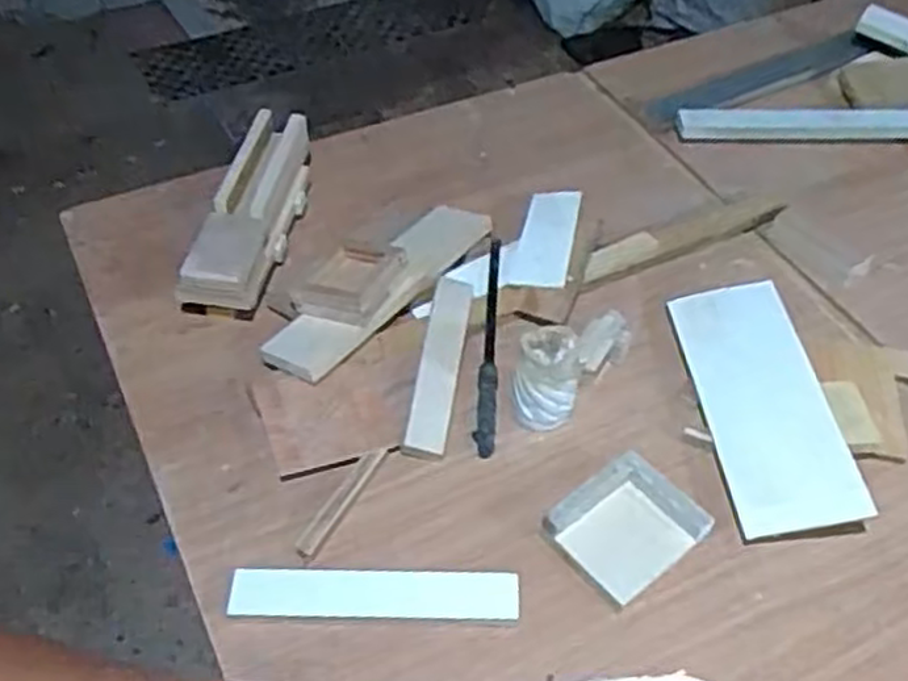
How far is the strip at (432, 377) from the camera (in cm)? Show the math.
Edges: (457, 281), (421, 453)
Real size: about 18.8 cm
Apparent size = sqrt((457 - 421)^2 + (453 - 281)^2) = 176 px
Focal length: about 900 px
Depth = focal length * real size / apparent size = 900 * 18.8 / 176 = 96.1 cm
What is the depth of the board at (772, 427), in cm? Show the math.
Edges: (730, 286), (812, 530)
Real size: about 26.7 cm
Apparent size = sqrt((812 - 730)^2 + (530 - 286)^2) = 257 px
Depth = focal length * real size / apparent size = 900 * 26.7 / 257 = 93.5 cm
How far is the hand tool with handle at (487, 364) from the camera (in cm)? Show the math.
Edges: (492, 238), (483, 459)
Real size: about 24.5 cm
Apparent size = sqrt((492 - 483)^2 + (459 - 238)^2) = 221 px
Depth = focal length * real size / apparent size = 900 * 24.5 / 221 = 99.8 cm
